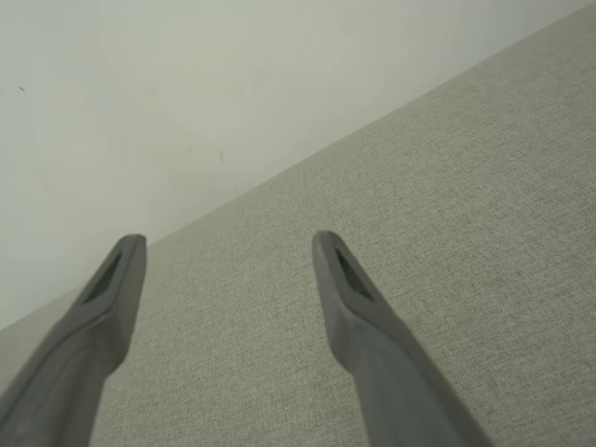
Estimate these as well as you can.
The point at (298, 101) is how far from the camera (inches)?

~24.3 in

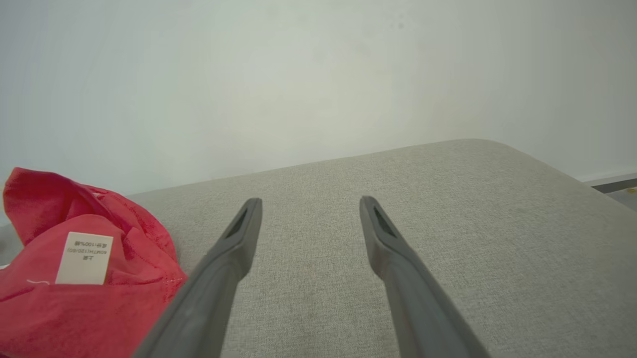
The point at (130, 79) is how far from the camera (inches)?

~22.1 in

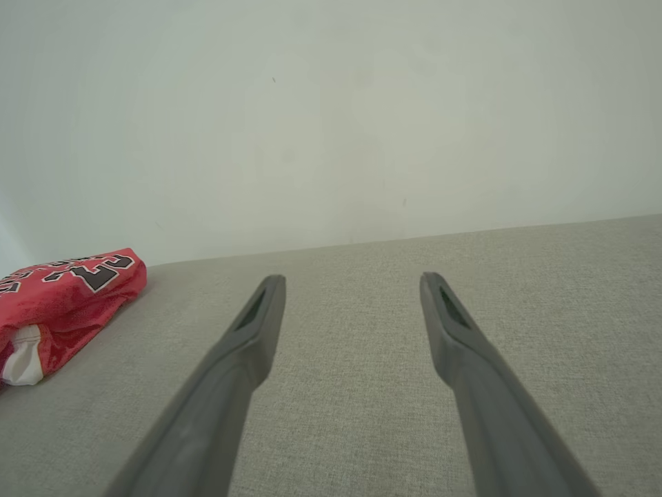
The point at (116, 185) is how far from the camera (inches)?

~33.3 in

